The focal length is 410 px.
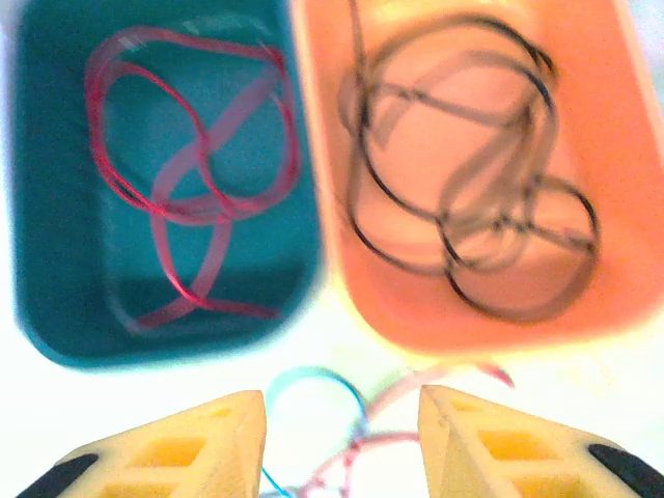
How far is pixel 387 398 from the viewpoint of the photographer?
24.4 centimetres

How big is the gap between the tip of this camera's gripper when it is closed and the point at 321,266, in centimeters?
10.5

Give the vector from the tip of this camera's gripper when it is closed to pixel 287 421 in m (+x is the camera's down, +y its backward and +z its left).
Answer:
(0.069, -0.154, 0.031)

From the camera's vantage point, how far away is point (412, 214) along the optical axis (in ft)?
0.832

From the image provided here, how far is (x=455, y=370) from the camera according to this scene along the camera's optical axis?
24.2 centimetres

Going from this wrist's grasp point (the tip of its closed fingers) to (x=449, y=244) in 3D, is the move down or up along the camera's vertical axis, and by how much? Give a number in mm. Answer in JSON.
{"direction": "up", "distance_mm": 40}

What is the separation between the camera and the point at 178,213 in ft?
0.890

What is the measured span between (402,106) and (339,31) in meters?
0.061

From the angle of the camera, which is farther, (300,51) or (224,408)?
(300,51)

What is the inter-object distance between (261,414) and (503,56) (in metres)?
0.271

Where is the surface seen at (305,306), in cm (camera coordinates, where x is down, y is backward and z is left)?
(2.7, -19.2, 1.4)

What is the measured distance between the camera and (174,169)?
277 millimetres

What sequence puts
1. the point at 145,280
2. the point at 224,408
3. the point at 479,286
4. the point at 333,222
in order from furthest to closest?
the point at 145,280, the point at 479,286, the point at 333,222, the point at 224,408

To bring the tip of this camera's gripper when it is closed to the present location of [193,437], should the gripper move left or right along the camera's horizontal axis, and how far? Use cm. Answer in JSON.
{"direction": "left", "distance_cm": 2.7}

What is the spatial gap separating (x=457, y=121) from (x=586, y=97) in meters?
0.073

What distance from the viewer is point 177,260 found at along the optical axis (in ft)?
0.874

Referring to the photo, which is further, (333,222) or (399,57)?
(399,57)

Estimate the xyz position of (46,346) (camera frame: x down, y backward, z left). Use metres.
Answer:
(0.048, -0.201, 0.145)

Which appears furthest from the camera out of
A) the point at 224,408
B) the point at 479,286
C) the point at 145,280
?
the point at 145,280

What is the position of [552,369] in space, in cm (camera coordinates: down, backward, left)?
(7.1, -23.7, -12.9)

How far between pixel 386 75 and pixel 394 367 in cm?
19.0

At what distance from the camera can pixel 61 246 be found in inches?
9.37

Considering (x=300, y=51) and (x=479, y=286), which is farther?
(x=479, y=286)

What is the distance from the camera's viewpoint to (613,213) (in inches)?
8.65

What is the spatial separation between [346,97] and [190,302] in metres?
0.168

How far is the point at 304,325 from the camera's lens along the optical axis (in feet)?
0.838

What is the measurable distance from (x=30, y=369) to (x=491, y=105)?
352 mm
